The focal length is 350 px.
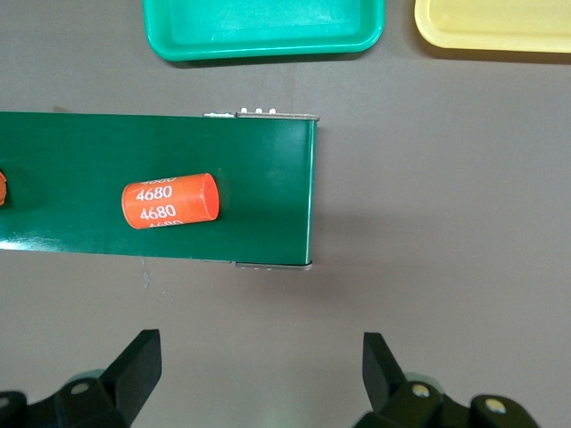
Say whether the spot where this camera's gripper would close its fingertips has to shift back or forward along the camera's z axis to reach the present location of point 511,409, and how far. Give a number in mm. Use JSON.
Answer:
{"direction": "back", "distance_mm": 70}

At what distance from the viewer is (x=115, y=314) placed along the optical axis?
0.476m

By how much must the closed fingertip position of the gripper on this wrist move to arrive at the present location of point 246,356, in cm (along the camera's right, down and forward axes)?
(-4.6, 13.6, 31.4)

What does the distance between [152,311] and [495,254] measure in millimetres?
454

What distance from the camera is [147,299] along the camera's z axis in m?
0.467

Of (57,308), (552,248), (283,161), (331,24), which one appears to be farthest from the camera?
(57,308)

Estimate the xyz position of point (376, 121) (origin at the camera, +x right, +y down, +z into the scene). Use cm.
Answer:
(10.3, -10.9, 40.0)

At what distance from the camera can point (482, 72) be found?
38.1 cm

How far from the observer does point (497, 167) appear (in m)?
0.402

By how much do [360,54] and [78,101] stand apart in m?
0.339

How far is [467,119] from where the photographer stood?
39.3 centimetres

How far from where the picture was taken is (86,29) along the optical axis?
0.396 m

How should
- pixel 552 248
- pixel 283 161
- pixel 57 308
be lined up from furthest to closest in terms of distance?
pixel 57 308 → pixel 552 248 → pixel 283 161

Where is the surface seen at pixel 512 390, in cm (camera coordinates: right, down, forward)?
(30.6, 23.8, 46.6)

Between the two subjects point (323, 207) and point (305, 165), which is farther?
point (323, 207)

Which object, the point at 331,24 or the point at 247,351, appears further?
the point at 247,351

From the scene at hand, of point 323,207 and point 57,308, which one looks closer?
point 323,207

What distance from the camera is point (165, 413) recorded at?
1.667 ft

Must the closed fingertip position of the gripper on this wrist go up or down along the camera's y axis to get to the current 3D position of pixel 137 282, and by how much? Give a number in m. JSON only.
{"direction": "down", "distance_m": 0.030}

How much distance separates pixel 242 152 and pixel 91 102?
0.216 meters

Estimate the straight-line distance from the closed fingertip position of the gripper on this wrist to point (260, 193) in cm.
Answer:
20.9

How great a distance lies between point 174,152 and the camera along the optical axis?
349 millimetres

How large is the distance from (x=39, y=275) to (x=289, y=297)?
1.128 ft

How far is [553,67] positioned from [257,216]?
362 mm

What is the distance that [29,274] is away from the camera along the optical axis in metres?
0.470

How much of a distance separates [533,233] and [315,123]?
0.998 ft

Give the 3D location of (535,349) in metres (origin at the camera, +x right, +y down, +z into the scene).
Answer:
(0.327, 0.177, 0.451)
